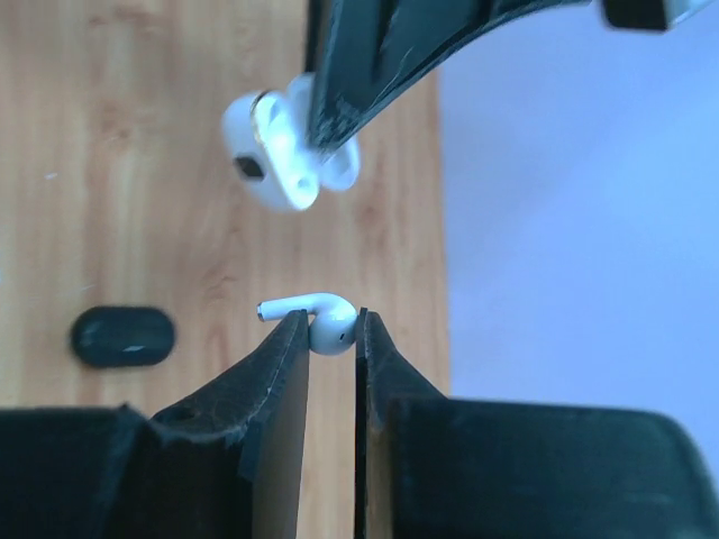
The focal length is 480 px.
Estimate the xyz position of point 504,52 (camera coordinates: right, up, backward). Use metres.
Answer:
(0.184, 0.276, -0.613)

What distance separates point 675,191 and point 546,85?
0.192m

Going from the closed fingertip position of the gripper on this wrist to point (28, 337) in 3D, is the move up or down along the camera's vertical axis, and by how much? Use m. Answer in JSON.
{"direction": "down", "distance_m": 0.023}

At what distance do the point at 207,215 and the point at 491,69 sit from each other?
0.439 m

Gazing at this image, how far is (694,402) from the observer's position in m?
0.456

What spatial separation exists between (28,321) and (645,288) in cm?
52.9

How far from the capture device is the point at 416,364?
1.877ft

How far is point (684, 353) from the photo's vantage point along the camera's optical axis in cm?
46.5

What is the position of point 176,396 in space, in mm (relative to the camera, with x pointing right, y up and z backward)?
(-131, -92, -342)

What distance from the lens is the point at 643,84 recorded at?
50.8 cm

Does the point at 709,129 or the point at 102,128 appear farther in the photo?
the point at 709,129

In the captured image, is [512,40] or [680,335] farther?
[512,40]

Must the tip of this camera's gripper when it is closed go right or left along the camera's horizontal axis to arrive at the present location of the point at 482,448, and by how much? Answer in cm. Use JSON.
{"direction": "right", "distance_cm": 1.9}

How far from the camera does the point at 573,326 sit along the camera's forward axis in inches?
21.00

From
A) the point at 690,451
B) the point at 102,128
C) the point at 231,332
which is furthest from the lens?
the point at 231,332

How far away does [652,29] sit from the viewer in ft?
0.689

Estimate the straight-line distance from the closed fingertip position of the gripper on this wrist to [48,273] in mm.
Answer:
227

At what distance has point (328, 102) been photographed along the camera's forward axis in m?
0.191

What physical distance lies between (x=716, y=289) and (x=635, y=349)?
0.091 metres

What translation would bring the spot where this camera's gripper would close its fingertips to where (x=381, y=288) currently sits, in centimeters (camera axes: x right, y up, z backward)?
(3.4, -0.3, -38.6)

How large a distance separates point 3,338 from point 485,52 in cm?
61.3

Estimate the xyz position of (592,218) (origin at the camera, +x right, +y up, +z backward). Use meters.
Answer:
(0.253, 0.056, -0.530)

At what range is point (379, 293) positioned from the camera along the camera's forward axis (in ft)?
1.739

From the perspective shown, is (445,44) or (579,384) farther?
(579,384)

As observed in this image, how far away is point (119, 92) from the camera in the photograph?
0.331m

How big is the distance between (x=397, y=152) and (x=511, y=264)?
193mm

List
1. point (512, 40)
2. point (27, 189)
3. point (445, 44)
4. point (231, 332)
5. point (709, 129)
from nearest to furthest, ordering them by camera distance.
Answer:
point (445, 44)
point (27, 189)
point (231, 332)
point (709, 129)
point (512, 40)
